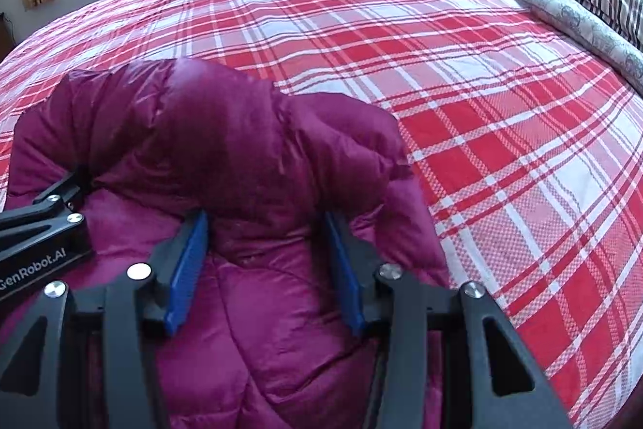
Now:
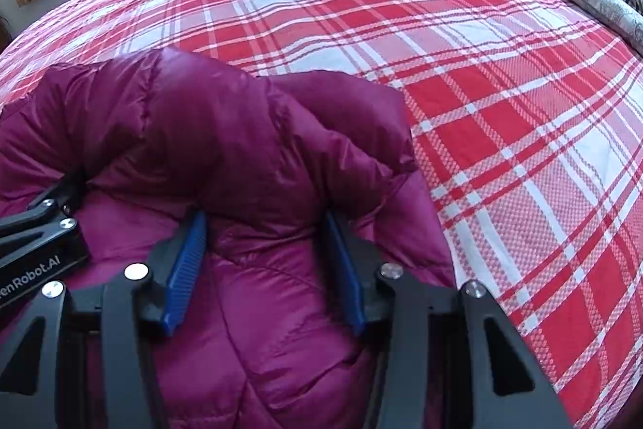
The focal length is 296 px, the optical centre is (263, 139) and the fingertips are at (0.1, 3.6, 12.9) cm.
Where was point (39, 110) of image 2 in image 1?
[53, 110]
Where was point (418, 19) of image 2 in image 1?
[416, 55]
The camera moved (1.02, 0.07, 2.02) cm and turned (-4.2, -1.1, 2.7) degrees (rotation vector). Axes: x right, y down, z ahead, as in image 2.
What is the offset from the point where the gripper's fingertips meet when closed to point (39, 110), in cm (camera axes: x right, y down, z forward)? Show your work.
Match in image 1: (53, 110)
Lens distortion: too large to triangulate
Estimated depth ≈ 13.2 cm
Right of the camera ≈ -12.6 cm
Down from the camera ≈ -1.6 cm
Offset = (right, down, depth) - fingertips = (-12.6, -1.6, 13.2) - (0.1, 3.6, 12.9) = (-12.7, -5.2, 0.3) cm
Between the fingers? no
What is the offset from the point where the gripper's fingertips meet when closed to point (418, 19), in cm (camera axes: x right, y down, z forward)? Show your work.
Match in image 1: (416, 55)
Lens distortion: too large to triangulate
Estimated depth ≈ 24.5 cm
Right of the camera ≈ 15.2 cm
Down from the camera ≈ -11.8 cm
Offset = (right, down, depth) - fingertips = (15.2, -11.8, 24.5) - (0.1, 3.6, 12.9) = (15.1, -15.4, 11.6) cm
Between the fingers? no
